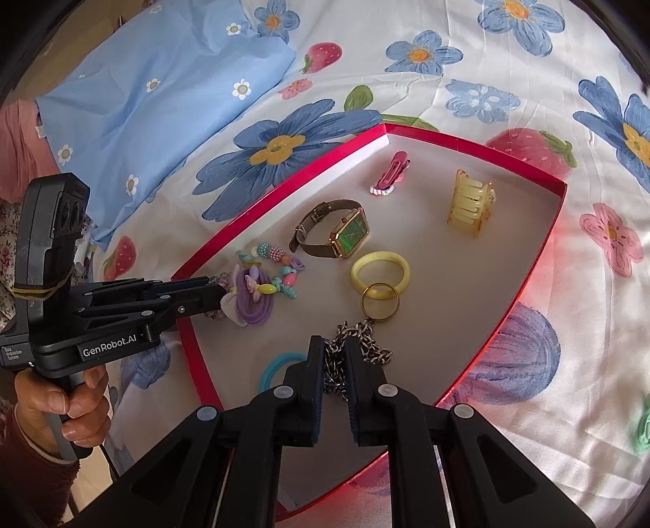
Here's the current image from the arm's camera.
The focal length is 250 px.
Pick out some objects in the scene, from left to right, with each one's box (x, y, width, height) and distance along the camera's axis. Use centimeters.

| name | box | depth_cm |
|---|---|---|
| purple hair tie | [236, 268, 37, 57] | 16.9 |
| colorful beaded bracelet | [238, 242, 67, 57] | 17.9 |
| blue bangle | [258, 353, 48, 40] | 14.0 |
| brown strap wristwatch | [289, 199, 80, 59] | 17.6 |
| yellow bangle | [351, 251, 59, 49] | 15.1 |
| pink hair clip | [370, 151, 40, 45] | 20.5 |
| yellow hair claw clip | [447, 169, 49, 69] | 14.5 |

